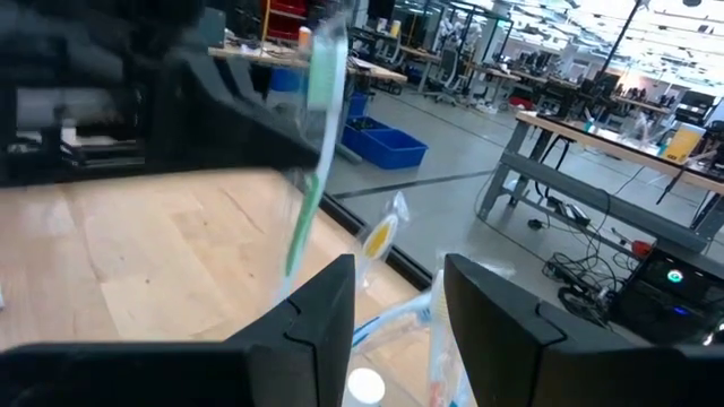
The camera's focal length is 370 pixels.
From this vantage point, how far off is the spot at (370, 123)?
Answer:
About 3.40 m.
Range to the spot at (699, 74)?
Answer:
About 3.72 m.
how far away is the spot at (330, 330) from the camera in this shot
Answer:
About 0.07 m.
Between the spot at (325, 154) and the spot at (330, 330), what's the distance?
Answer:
About 0.13 m.
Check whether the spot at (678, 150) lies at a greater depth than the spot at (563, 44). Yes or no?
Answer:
No.
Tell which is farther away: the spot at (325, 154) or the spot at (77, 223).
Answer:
The spot at (77, 223).
